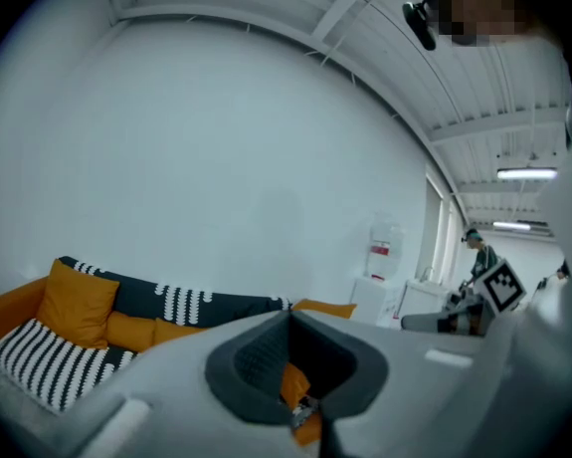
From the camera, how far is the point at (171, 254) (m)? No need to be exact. 0.78 metres
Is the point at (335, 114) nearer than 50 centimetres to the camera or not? no
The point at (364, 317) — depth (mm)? 1158 millimetres
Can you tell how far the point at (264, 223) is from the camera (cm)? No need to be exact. 101 centimetres
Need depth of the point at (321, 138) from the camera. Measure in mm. 1159 millimetres
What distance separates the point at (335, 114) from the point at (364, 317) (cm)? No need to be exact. 192 centimetres
